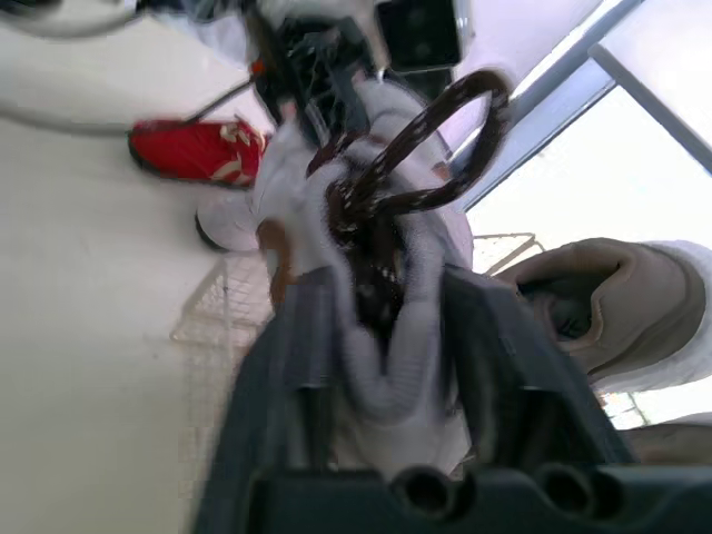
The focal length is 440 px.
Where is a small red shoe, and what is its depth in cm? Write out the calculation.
Position in the image: (211, 152)
Edge pixels: (192, 181), (199, 123)
Span in the image = √((199 - 192)² + (181 - 123)²) = 58 px
Physical span ≈ 6.1 cm
Depth = focal length · physical span / span in the image = 440 · 6.1 / 58 = 46.3 cm
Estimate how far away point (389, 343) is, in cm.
8.6
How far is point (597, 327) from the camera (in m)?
0.208
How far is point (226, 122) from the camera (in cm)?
46.0
